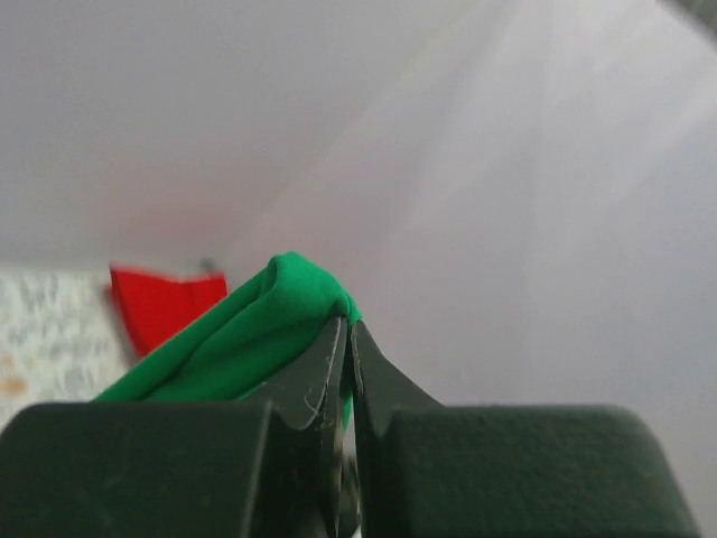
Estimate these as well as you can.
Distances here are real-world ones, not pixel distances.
how far is it point 539,337 to point 362,267 Answer: Roughly 35.2 cm.
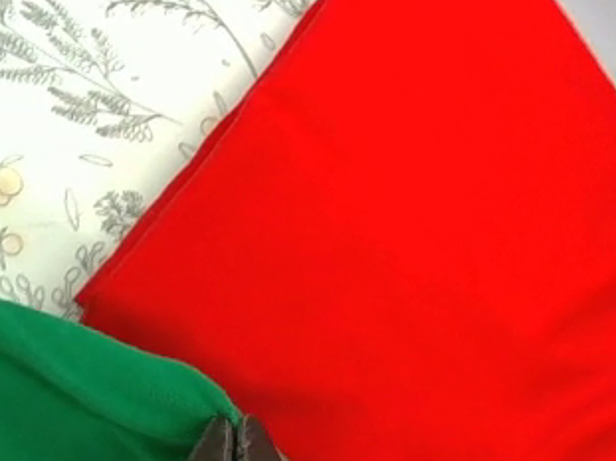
how far is it point 70,220 to point 280,188 Answer: Roughly 7.3 cm.
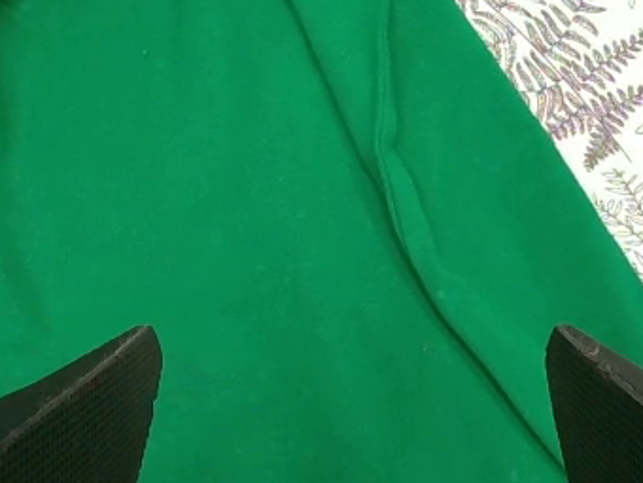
how far is it point 430,182 to point 456,190 Answer: Roughly 1.0 cm.
